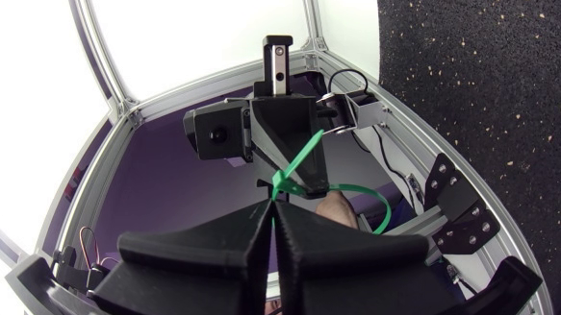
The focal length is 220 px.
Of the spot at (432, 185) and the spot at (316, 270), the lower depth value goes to the spot at (316, 270).
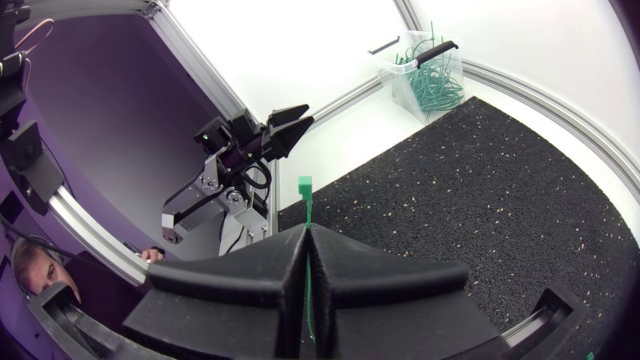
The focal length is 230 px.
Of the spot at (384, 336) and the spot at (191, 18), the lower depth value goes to the spot at (384, 336).
